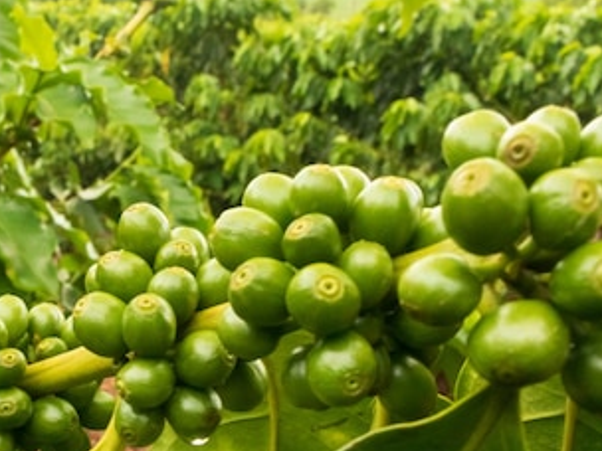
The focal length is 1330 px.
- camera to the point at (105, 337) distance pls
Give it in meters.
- About 0.257 meters.
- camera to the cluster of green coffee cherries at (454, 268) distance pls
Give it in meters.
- About 0.216 meters.
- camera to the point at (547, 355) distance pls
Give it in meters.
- About 0.207 meters.
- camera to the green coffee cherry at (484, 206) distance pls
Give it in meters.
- About 0.210 meters.
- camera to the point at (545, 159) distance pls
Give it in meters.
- About 0.219 meters.
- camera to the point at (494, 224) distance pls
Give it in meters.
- About 0.211 meters.
